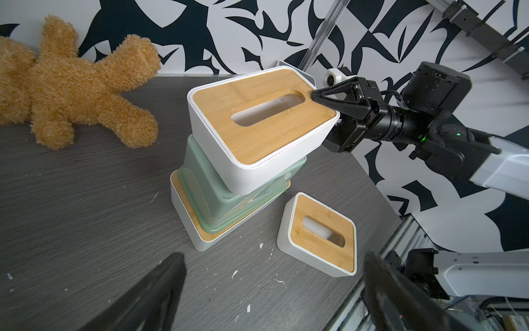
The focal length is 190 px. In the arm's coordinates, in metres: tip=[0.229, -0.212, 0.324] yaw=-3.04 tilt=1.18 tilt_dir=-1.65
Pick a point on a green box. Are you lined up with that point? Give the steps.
Green box: at (221, 207)
Where the gripper would land if lowered straight down: (196, 299)
Error right in the picture ≈ -0.011 m, ignoring height (the point only appears right of the landing spot because of the viewpoint)
Error up in the picture ≈ 0.081 m
Picture right, in the arm's axes = (cos(yaw), sin(yaw)) = (cos(-3.04), sin(-3.04)) = (-0.995, -0.101)
Picture up, in the arm's axes = (-sin(yaw), cos(yaw)) = (0.101, -0.995)
Move = error right × picture right + error up × picture up = -0.011 × (-0.995, -0.101) + 0.081 × (0.101, -0.995) = (0.019, -0.079) m
Target = tip + move = (0.229, -0.212) + (0.019, -0.079) = (0.248, -0.291) m
Length of the move = √(0.019² + (-0.079)²) = 0.081 m
Lined up (within 0.02 m)? 0.081 ≥ 0.02, so no
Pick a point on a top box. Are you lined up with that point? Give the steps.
Top box: at (259, 123)
Where the gripper would land if lowered straight down: (196, 299)
Error right in the picture ≈ 0.006 m
Error up in the picture ≈ 0.150 m
Picture right, in the arm's axes = (cos(yaw), sin(yaw)) = (cos(-3.04), sin(-3.04)) = (-0.995, -0.101)
Picture up, in the arm's axes = (-sin(yaw), cos(yaw)) = (0.101, -0.995)
Move = error right × picture right + error up × picture up = 0.006 × (-0.995, -0.101) + 0.150 × (0.101, -0.995) = (0.009, -0.150) m
Target = tip + move = (0.229, -0.212) + (0.009, -0.150) = (0.238, -0.362) m
Length of the move = √(0.009² + (-0.150)²) = 0.150 m
Lined up (within 0.02 m)? 0.150 ≥ 0.02, so no
